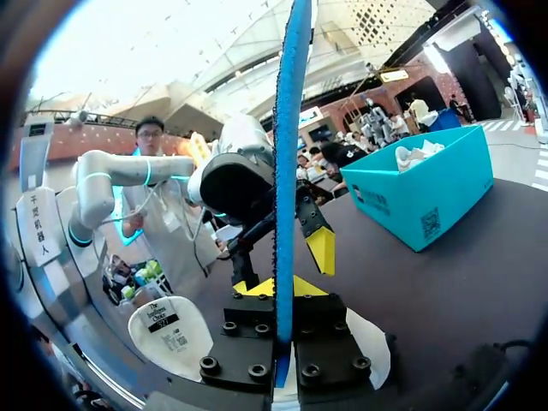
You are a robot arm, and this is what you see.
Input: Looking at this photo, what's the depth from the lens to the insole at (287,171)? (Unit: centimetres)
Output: Roughly 5.9 cm.
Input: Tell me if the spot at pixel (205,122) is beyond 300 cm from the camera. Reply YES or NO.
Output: YES
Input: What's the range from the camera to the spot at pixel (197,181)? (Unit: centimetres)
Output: About 33.6 cm from the camera.
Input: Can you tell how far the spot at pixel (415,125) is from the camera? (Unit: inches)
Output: Depth: 145.0 in.
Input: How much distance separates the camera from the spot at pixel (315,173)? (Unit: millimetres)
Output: The spot at pixel (315,173) sits about 2563 mm away.
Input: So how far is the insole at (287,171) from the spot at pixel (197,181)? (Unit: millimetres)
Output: approx 336 mm
